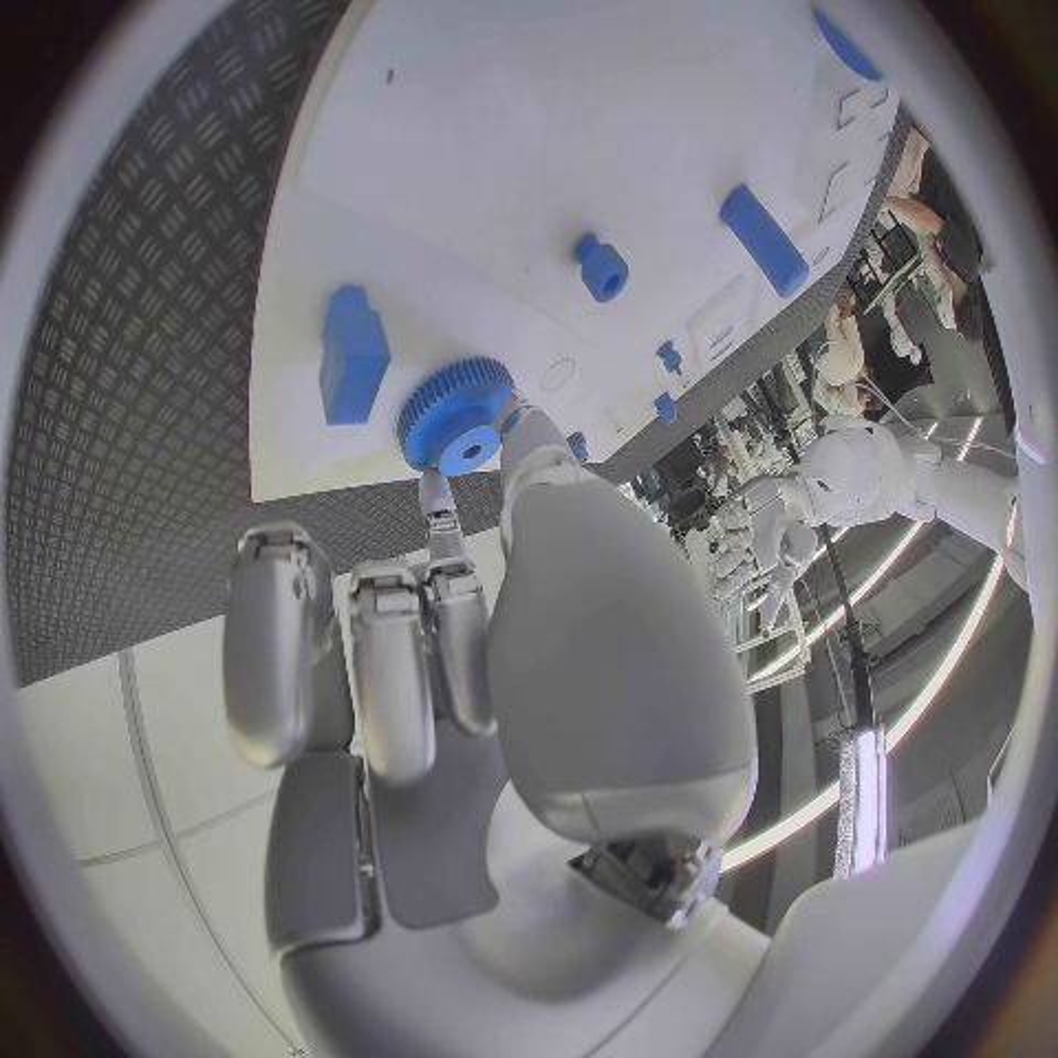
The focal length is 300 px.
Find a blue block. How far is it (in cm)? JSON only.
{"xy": [353, 340], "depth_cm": 5.7}
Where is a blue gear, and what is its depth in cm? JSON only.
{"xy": [450, 424], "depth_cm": 12.0}
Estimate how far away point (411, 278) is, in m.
0.072
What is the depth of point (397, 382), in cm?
10.5
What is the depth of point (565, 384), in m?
0.173
